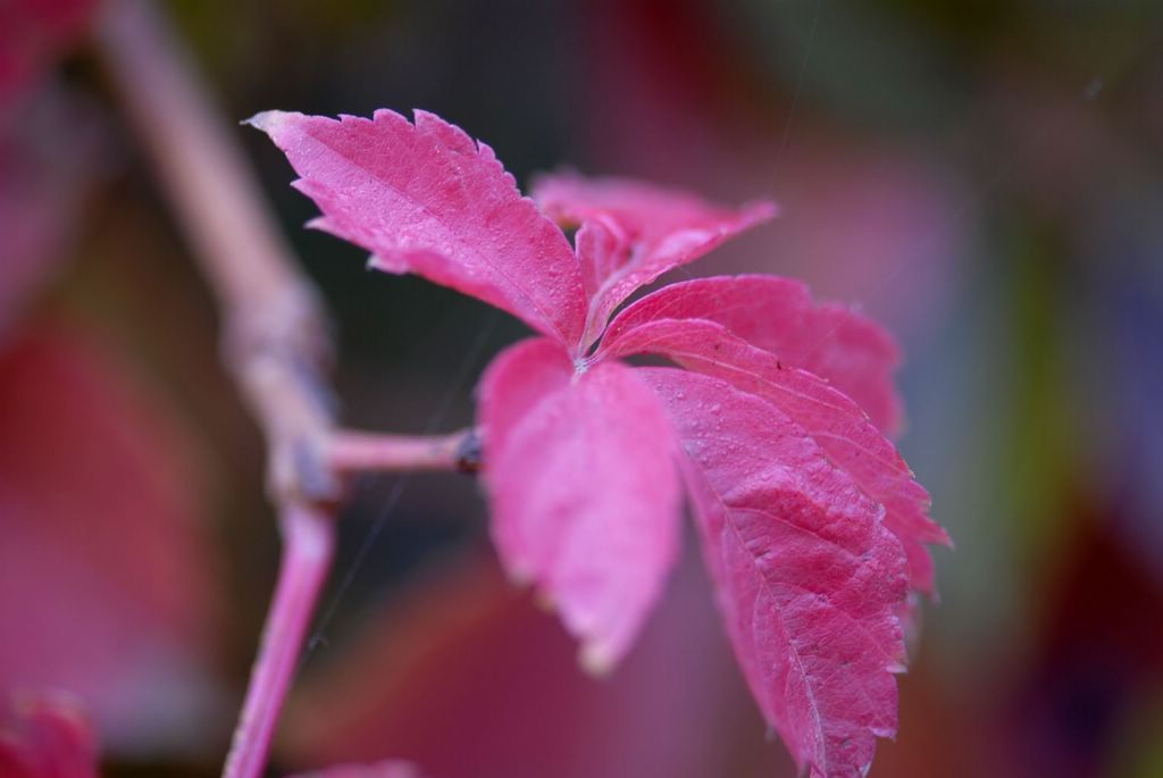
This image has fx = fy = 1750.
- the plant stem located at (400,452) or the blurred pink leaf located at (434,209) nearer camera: the blurred pink leaf
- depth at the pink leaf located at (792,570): 17.5 cm
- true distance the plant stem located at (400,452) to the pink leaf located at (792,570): 5.5 cm
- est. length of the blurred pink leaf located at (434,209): 3.8 cm
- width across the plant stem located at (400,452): 0.4 cm
